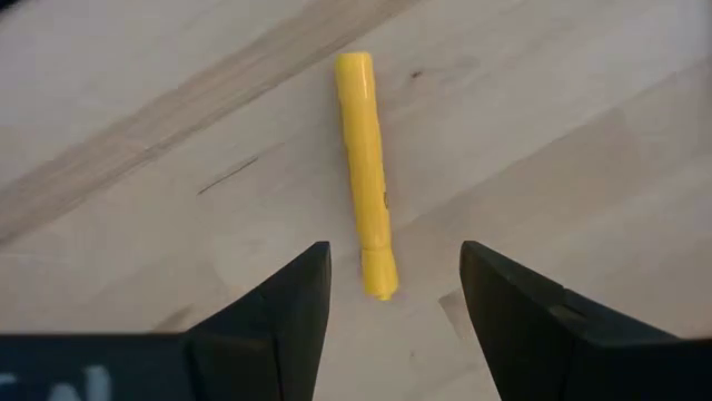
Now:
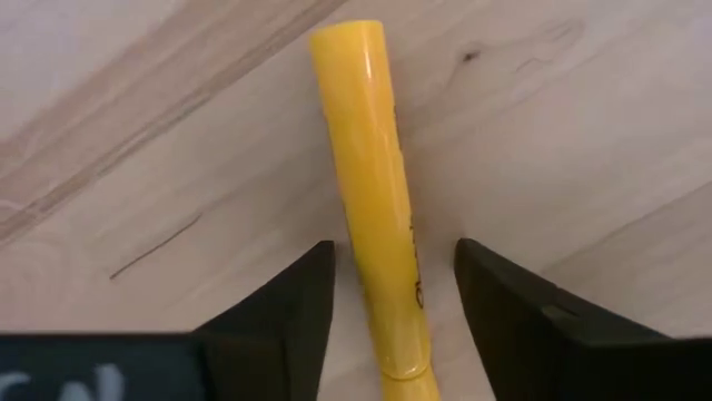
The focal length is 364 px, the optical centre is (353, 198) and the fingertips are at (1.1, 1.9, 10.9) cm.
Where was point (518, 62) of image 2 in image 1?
[440, 79]
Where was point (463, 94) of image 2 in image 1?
[411, 95]
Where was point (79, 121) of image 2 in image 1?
[189, 99]
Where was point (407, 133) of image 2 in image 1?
[381, 114]
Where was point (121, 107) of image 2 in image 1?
[218, 93]
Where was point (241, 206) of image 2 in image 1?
[282, 153]
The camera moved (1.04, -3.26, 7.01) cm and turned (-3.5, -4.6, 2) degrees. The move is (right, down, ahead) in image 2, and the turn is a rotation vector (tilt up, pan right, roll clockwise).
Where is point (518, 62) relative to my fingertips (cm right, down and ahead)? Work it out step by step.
In image 1: (440, 79)
Lens distortion: small
Without the rotation = (440, 79) rotated by (3.5, 4.6, -2) degrees = (469, 47)
Shift in x = 469 − 518 = -49 px
Pixels from centre = 469 − 353 = 116 px
Depth = (focal length × move right − pixels from centre × move ahead) ÷ shift = (364 × 1.04 − 116 × 7.01) ÷ (-49) = (378.56 − 813.16) ÷ (-49) = -434.6 ÷ (-49) = 8.9 cm
Right of the camera = (x − centre x) × depth ÷ focal length = (518 − 353) × 8.9 ÷ 364 = 4.0 cm
Down from the camera = (y − centre y) × depth ÷ focal length = (62 − 198) × 8.9 ÷ 364 = -3.3 cm
From the fingertips = (right, down, depth) − fingertips = (4.0, -3.3, 8.9) − (1.1, 1.9, 10.9) = (2.9, -5.2, -2.0) cm
Between the fingers? no
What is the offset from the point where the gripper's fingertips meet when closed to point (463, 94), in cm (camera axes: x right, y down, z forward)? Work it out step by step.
In image 1: (411, 95)
Lens distortion: small
Without the rotation = (411, 95) rotated by (3.5, 4.6, -2) degrees = (439, 66)
Shift in y = 66 − 94 = -28 px
Pixels from centre = 66 − 198 = -132 px
Depth = (focal length × move down − pixels from centre × move ahead) ÷ shift = (364 × (-3.26) − (-132) × 7.01) ÷ (-28) = (-1186.64 − (-925.32)) ÷ (-28) = -261.32 ÷ (-28) = 9.3 cm
Right of the camera = (x − centre x) × depth ÷ focal length = (463 − 353) × 9.3 ÷ 364 = 2.8 cm
Down from the camera = (y − centre y) × depth ÷ focal length = (94 − 198) × 9.3 ÷ 364 = -2.7 cm
From the fingertips = (right, down, depth) − fingertips = (2.8, -2.7, 9.3) − (1.1, 1.9, 10.9) = (1.7, -4.6, -1.6) cm
Between the fingers? no
